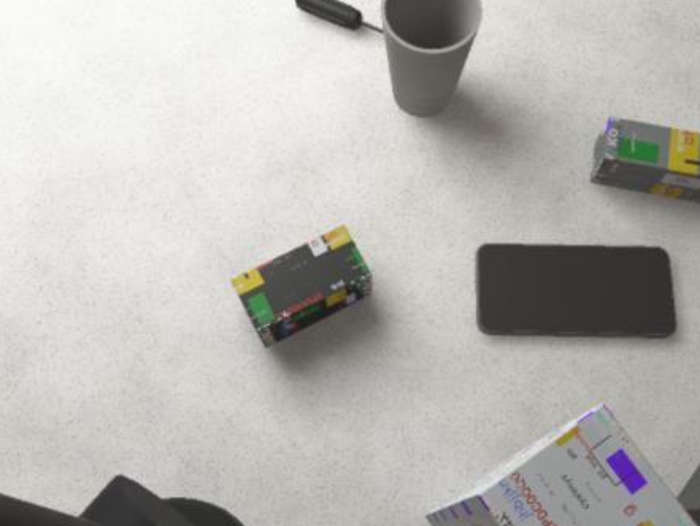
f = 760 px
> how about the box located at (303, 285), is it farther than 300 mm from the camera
Yes.
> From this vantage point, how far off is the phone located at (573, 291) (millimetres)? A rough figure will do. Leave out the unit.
585
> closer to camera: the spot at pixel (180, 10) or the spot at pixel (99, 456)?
spot at pixel (99, 456)
